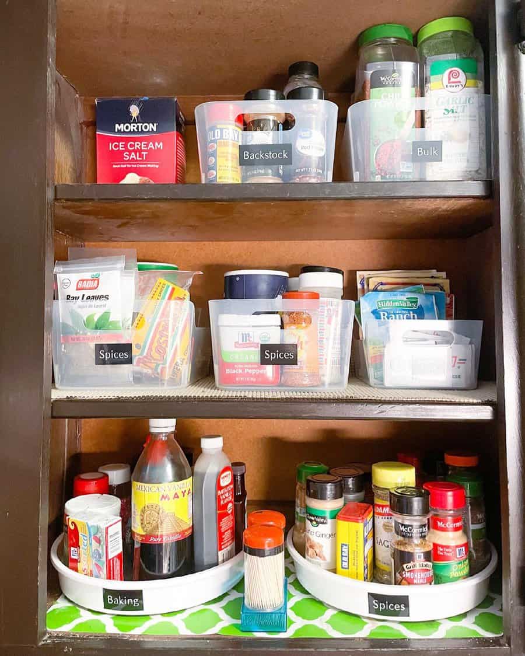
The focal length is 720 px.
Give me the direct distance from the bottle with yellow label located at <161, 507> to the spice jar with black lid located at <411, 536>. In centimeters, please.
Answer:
29.4 centimetres
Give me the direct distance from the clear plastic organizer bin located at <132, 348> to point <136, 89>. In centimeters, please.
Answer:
42.5 centimetres
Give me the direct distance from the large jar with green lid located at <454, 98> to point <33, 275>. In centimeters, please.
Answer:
52.8 centimetres
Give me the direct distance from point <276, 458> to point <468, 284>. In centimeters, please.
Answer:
38.0 centimetres
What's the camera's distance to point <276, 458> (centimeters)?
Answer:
106.6 centimetres
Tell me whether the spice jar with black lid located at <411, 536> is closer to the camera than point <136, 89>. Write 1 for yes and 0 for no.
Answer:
1
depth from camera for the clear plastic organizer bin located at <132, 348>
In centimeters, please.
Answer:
85.4 centimetres
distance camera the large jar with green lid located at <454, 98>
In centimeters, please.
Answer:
84.2 centimetres
